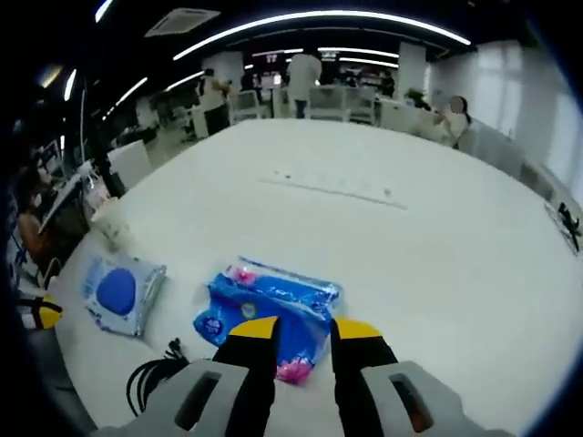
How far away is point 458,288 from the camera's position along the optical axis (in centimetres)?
18.4

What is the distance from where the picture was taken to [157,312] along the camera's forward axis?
0.577 ft

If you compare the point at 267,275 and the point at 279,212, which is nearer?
the point at 267,275

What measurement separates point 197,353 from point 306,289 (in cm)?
14.0

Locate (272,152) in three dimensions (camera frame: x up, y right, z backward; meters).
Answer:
(0.209, -0.076, -0.508)

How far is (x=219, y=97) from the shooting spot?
236.4 cm

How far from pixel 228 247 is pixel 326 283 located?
143 mm

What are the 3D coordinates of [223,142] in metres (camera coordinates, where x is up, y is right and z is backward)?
(0.319, -0.287, -0.636)

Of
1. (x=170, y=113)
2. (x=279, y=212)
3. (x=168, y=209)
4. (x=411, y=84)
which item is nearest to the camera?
(x=279, y=212)

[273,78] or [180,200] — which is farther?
[273,78]

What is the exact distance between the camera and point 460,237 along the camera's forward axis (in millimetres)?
250

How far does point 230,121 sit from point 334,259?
2.965 m

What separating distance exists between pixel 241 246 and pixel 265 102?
3.124 metres

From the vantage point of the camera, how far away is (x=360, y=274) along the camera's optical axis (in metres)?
0.218

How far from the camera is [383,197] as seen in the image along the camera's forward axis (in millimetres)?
333

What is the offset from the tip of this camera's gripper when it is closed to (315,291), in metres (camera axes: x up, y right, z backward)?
(-0.011, 0.005, -0.065)

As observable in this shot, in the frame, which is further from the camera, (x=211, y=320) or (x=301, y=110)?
(x=301, y=110)

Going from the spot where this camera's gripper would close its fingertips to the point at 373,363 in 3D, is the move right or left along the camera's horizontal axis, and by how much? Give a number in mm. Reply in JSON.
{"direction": "right", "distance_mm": 18}

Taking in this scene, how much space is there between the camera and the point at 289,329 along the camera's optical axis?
0.533 feet

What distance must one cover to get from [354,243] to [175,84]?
188.18 inches

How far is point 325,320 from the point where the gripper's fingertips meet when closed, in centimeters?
3.6

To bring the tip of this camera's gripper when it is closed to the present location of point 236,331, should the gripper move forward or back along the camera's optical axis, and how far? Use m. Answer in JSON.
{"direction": "back", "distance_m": 0.041}

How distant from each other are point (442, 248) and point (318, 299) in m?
0.211

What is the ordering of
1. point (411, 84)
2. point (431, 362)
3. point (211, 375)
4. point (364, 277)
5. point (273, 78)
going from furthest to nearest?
point (411, 84), point (273, 78), point (364, 277), point (431, 362), point (211, 375)

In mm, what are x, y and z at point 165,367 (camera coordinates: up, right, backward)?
(-143, -138, -121)

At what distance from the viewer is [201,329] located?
159 mm

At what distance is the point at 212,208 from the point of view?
0.327m
